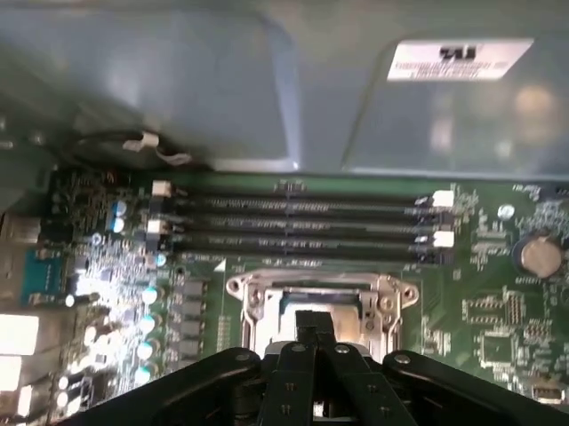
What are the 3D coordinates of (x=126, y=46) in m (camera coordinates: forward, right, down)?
(0.092, -0.042, -0.045)

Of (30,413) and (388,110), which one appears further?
(30,413)

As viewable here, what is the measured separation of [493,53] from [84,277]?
21.4cm

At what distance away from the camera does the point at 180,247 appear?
195 mm

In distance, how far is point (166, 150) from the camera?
0.18 m

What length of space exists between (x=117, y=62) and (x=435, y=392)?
0.420ft

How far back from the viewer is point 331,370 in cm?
10.7

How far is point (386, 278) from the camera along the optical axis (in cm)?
18.5

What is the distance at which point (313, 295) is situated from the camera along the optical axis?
0.605 ft

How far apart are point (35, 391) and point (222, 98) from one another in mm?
180

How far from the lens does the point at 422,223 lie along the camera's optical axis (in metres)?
0.18

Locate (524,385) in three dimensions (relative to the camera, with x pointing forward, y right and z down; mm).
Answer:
(178, 123, 86)

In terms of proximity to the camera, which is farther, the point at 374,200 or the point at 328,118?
the point at 374,200

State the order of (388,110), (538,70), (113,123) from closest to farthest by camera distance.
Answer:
(538,70) → (388,110) → (113,123)

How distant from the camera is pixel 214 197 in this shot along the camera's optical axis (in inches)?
7.84

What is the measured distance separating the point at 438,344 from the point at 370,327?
3.9cm

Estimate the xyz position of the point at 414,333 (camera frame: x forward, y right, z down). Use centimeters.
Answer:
(18.4, 6.8, 6.1)

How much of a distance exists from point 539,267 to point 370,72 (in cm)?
15.2

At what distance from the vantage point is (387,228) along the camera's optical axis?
19.0 cm

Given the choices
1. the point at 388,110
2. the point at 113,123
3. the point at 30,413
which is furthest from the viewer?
the point at 30,413

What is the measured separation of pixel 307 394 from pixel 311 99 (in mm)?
85

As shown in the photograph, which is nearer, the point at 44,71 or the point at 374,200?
the point at 44,71

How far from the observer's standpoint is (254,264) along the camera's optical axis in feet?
0.63
